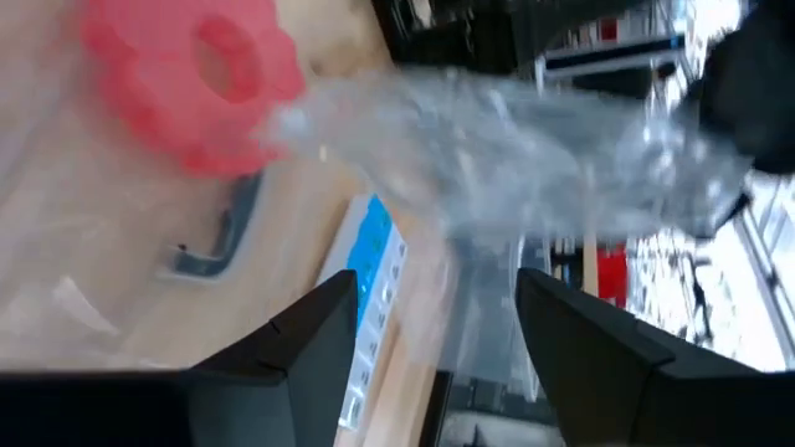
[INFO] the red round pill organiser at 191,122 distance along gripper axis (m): 0.111
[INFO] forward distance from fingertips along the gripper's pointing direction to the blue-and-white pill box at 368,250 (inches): 9.2
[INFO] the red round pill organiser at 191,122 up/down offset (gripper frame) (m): 0.031 up
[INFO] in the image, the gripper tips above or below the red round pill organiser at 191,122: below
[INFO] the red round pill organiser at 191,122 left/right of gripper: left
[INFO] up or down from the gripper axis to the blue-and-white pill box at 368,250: down
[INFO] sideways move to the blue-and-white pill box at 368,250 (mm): 36 to the left
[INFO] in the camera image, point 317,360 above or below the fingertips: below
